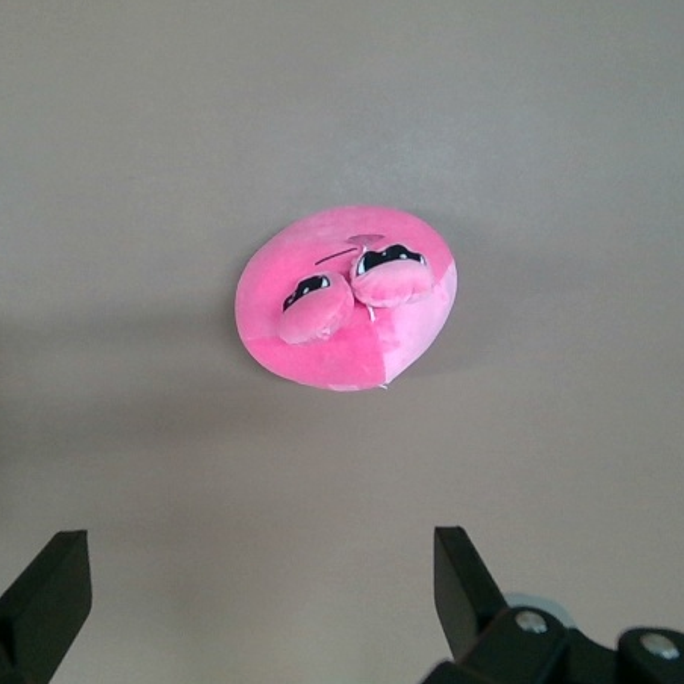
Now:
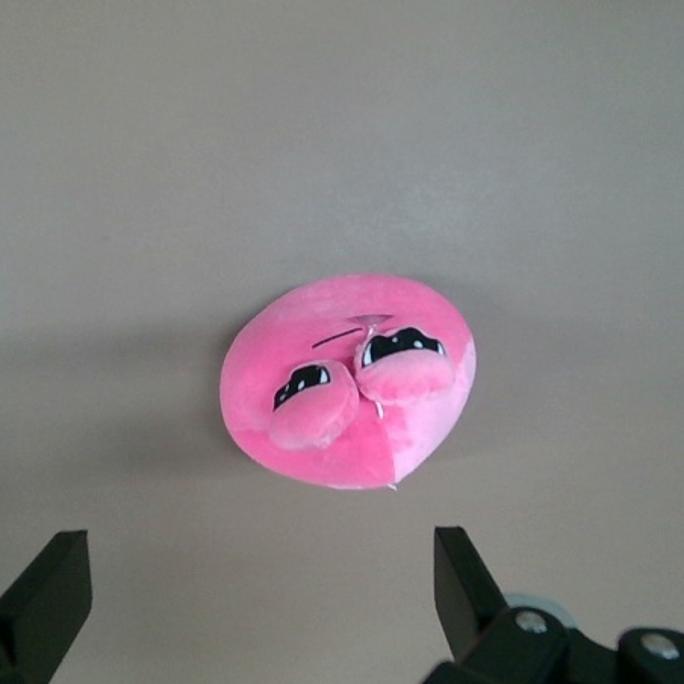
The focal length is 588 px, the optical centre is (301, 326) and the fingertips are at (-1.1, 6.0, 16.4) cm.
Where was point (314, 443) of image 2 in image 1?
[316, 334]
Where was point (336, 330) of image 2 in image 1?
[335, 250]
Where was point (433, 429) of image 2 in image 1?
[418, 334]
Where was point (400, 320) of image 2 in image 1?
[389, 240]
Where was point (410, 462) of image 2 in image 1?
[398, 362]
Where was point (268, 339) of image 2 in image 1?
[277, 260]
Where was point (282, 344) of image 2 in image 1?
[289, 262]
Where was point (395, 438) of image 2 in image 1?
[385, 339]
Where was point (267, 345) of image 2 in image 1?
[276, 264]
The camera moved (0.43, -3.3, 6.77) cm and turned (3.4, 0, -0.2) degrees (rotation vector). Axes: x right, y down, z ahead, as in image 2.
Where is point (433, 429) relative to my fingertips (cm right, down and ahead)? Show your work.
Match in image 1: (418, 334)
Lens distortion: small
Without the rotation = (418, 334) rotated by (-3.4, 0, 0.2) degrees = (418, 369)
Shift in y = 369 − 429 = -60 px
Pixels from centre = 369 − 326 = 43 px
Depth = (focal length × move down − pixels from centre × move ahead) / shift = (588 × (-3.3) − 43 × 6.77) / (-60) = (-1940.4 − 291.11) / (-60) = -2231.51 / (-60) = 37.2 cm
Right of the camera = (x − centre x) × depth / focal length = (433 − 301) × 37.2 / 588 = 8.4 cm
Down from the camera = (y − centre y) × depth / focal length = (429 − 326) × 37.2 / 588 = 6.5 cm
From the fingertips = (right, down, depth) − fingertips = (8.4, 6.5, 37.2) − (-1.1, 6.0, 16.4) = (9.5, 0.5, 20.8) cm
Is that point where the fingertips would close? no
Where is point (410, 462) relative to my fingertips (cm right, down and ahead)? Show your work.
Match in image 1: (398, 362)
Lens distortion: small
Without the rotation = (398, 362) rotated by (-3.4, 0, 0.2) degrees = (398, 398)
Shift in y = 398 − 462 = -64 px
Pixels from centre = 398 − 326 = 72 px
Depth = (focal length × move down − pixels from centre × move ahead) / shift = (588 × (-3.3) − 72 × 6.77) / (-64) = (-1940.4 − 487.44) / (-64) = -2427.84 / (-64) = 37.9 cm
Right of the camera = (x − centre x) × depth / focal length = (410 − 301) × 37.9 / 588 = 7.0 cm
Down from the camera = (y − centre y) × depth / focal length = (462 − 326) × 37.9 / 588 = 8.8 cm
From the fingertips = (right, down, depth) − fingertips = (7.0, 8.8, 37.9) − (-1.1, 6.0, 16.4) = (8.1, 2.8, 21.5) cm
Is that point where the fingertips would close? no
